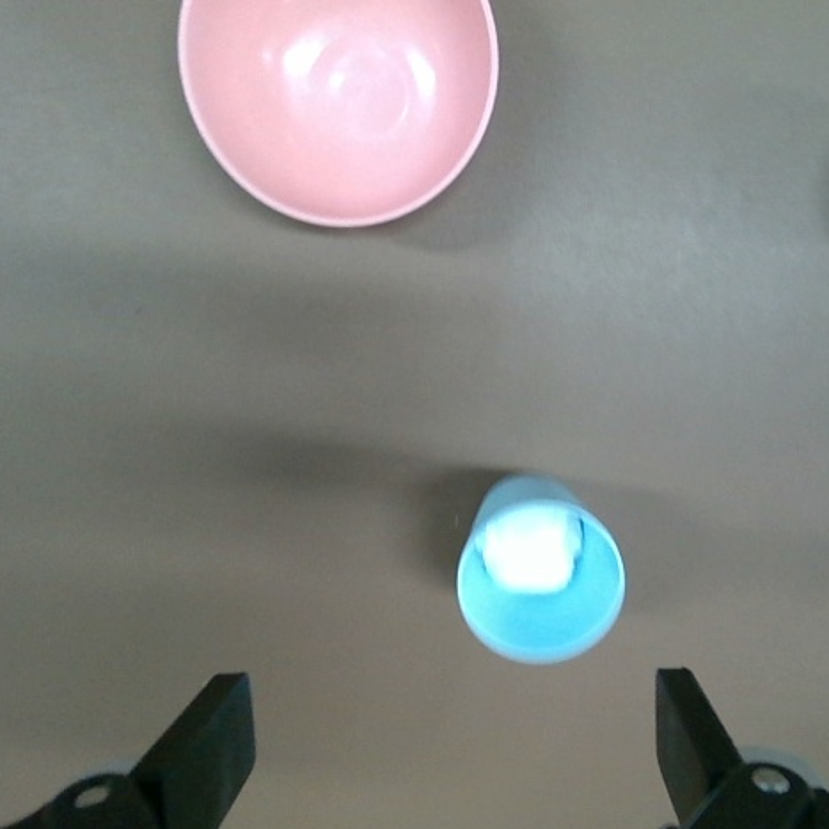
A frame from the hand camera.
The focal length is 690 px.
Across the image, toward the blue cup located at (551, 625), which way does the pink bowl located at (345, 110) need to go? Left or right?

right

Which way in the image should the gripper move, vertically, to close in on the pink bowl located at (345, 110)? Reply with up or down.

up

Say the robot moves its gripper 7 centimeters forward in the direction it's pointing. Would the fingertips end up past where they'd be level with the blue cup? (Y/N)

N

For moving the pink bowl located at (345, 110) to the blue cup, state the direction in the image: up or down.

down

